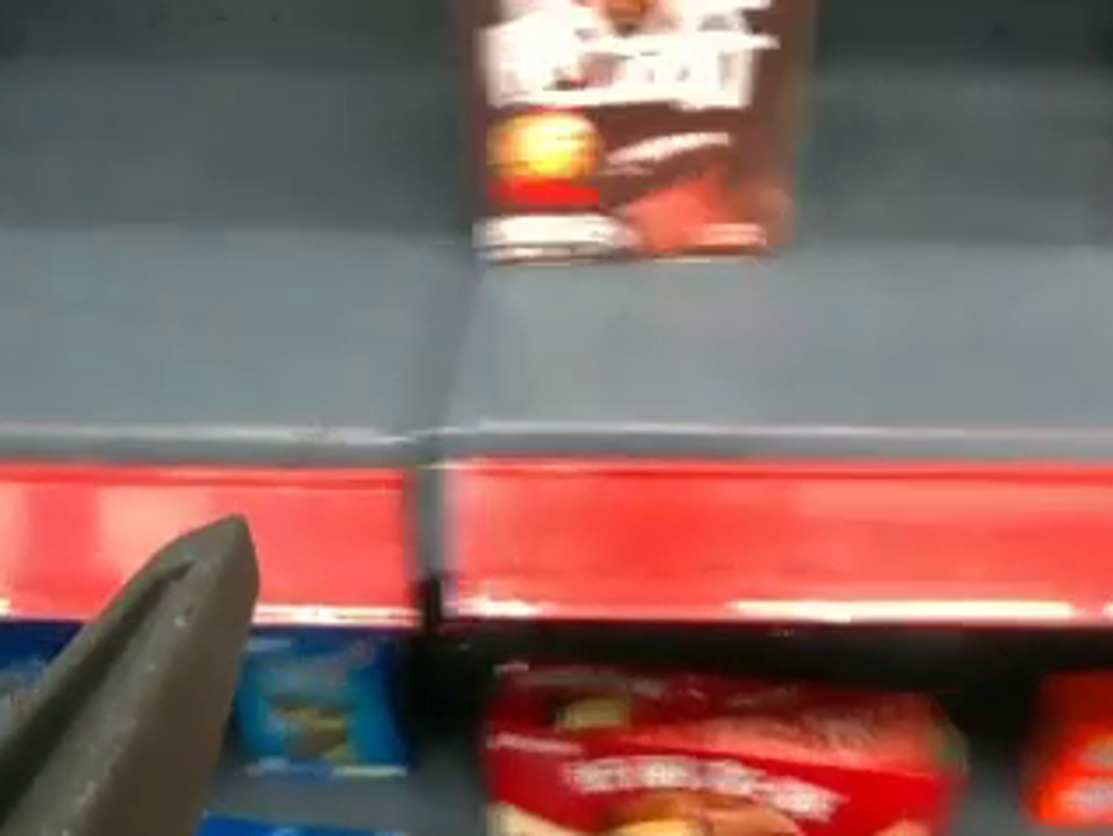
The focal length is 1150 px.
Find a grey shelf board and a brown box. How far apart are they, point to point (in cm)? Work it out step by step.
Grey shelf board: pixel (1041, 299), depth: about 35.9 cm
Brown box: pixel (631, 57), depth: about 34.0 cm
Gap in the image plane: about 14.4 cm
Depth gap = 35.9 - 34.0 = 1.9 cm
Total distance = sqrt(gap in the image plane^2 + depth gap^2) = sqrt(14.4^2 + 1.9^2) = 14.5 cm
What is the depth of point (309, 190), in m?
0.416
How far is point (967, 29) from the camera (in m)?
0.511
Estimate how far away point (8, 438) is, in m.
0.302
